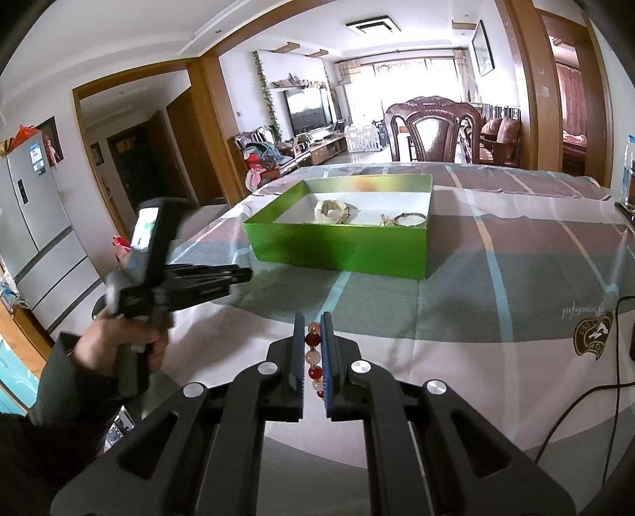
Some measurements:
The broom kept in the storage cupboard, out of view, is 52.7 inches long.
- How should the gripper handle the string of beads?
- Pinch gently and lift slowly
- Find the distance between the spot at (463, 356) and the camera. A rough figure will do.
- 18 cm.
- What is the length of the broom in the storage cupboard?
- 52.7 inches
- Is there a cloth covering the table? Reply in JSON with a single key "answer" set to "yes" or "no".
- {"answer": "yes"}
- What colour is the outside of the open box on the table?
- Bright green
